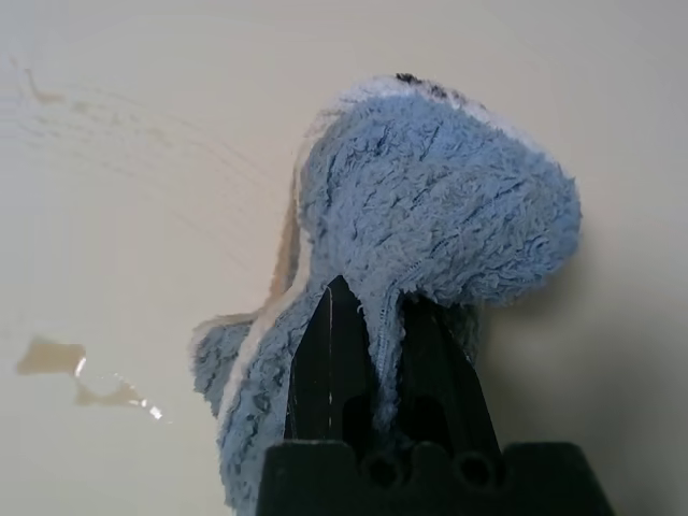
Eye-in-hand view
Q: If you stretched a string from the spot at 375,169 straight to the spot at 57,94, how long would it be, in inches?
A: 6.8 inches.
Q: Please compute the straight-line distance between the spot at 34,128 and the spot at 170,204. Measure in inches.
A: 3.6 inches.
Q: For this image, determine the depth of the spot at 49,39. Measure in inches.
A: 8.3 inches.
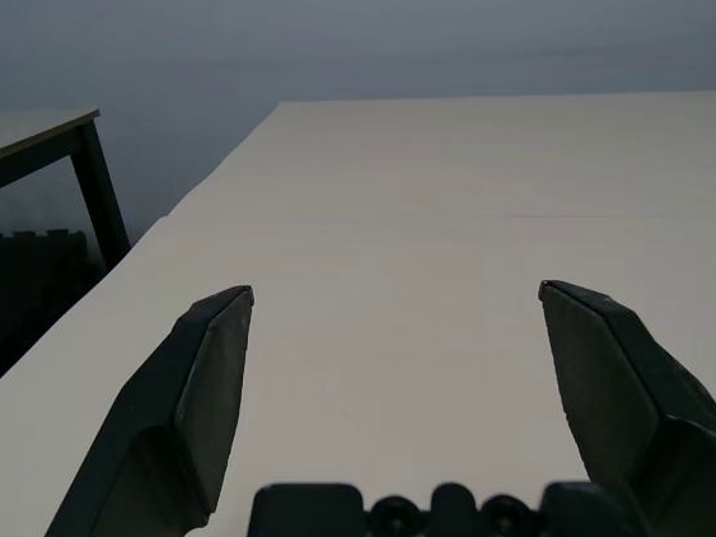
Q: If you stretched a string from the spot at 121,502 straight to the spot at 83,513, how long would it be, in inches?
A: 0.2 inches.
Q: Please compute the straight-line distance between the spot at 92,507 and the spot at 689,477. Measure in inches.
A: 3.4 inches.
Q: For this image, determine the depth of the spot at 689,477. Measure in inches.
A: 2.9 inches.
